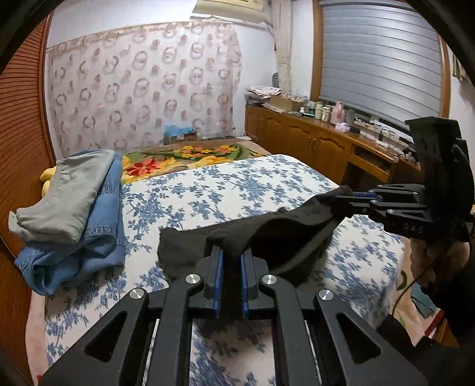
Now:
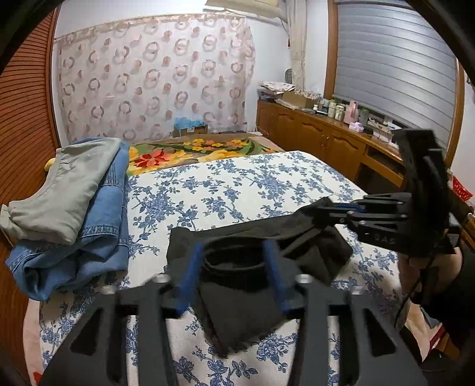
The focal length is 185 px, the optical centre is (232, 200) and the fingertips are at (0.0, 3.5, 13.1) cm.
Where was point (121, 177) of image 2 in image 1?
[116, 185]
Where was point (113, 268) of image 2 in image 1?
[112, 264]
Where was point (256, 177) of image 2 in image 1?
[238, 181]
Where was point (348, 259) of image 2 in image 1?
[322, 251]
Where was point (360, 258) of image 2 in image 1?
[336, 250]
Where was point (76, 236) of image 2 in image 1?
[80, 236]
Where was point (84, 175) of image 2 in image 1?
[84, 184]
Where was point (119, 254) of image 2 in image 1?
[116, 251]
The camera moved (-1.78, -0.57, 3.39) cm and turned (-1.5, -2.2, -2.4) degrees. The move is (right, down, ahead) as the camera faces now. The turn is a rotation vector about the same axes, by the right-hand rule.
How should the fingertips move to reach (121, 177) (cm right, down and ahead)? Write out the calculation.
Match in image 1: (116, 185)
Lens distortion: too large to triangulate
Estimated depth ≈ 23.0 cm
Right of the camera ≈ -16.1 cm
Down from the camera ≈ -3.3 cm
From the fingertips = (right, down, depth) - fingertips = (-16.1, -3.3, 23.0) - (0.0, 3.5, 13.1) = (-16.1, -6.8, 9.9) cm
Between the fingers? no
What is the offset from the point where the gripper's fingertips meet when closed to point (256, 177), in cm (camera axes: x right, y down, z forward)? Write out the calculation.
Match in image 1: (238, 181)
Lens distortion: small
With the camera's turn undone = (238, 181) rotated by (1.5, 2.2, 2.4) degrees = (246, 176)
Parallax in x = 246 - 256 = -10 px
Pixels from centre = 246 - 232 = 14 px
Depth = (focal length × move right - pixels from centre × move ahead) / parallax = (185 × (-1.78) - 14 × 3.39) / (-10) = (-329.3 - 47.46) / (-10) = -376.76 / (-10) = 37.7 cm
Right of the camera = (x - centre x) × depth / focal length = (256 - 232) × 37.7 / 185 = 4.9 cm
Down from the camera = (y - centre y) × depth / focal length = (177 - 200) × 37.7 / 185 = -4.7 cm
From the fingertips = (right, down, depth) - fingertips = (4.9, -4.7, 37.7) - (0.0, 3.5, 13.1) = (4.9, -8.2, 24.6) cm
Between the fingers? no
